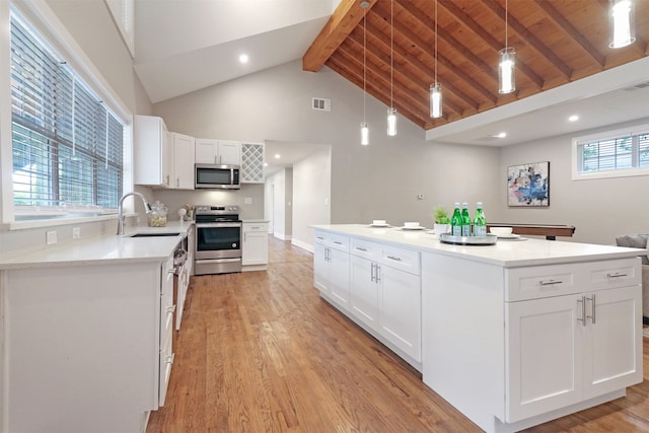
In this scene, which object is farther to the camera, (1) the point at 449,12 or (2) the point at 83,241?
(1) the point at 449,12

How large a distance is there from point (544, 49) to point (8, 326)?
18.6 feet

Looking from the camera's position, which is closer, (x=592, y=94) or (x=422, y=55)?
(x=592, y=94)

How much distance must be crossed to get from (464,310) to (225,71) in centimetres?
498

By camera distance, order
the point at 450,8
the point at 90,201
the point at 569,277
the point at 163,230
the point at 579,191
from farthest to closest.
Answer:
the point at 579,191
the point at 450,8
the point at 163,230
the point at 90,201
the point at 569,277

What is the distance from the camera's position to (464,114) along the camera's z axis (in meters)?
6.08

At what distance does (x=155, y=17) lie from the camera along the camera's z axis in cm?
374

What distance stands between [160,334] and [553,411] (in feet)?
6.64

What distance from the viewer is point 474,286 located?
5.40ft

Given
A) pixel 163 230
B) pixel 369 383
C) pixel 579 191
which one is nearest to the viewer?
pixel 369 383

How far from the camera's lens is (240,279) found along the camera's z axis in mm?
4898

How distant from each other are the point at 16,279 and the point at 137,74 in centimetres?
350

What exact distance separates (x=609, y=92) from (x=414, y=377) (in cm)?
444

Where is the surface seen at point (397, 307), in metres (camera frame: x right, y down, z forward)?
(0.52, 0.65, 2.29)

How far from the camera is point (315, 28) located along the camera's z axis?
4973 mm

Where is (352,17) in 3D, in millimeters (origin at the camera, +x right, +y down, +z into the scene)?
(378, -2697, 4367)

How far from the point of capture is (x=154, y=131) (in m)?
3.98

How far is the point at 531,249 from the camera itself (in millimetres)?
1779

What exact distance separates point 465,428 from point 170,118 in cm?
560

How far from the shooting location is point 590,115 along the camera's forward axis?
197 inches

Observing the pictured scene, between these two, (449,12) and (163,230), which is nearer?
(163,230)

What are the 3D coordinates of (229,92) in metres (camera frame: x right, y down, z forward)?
(-1.66, -2.16, 5.62)

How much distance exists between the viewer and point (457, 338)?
1753mm
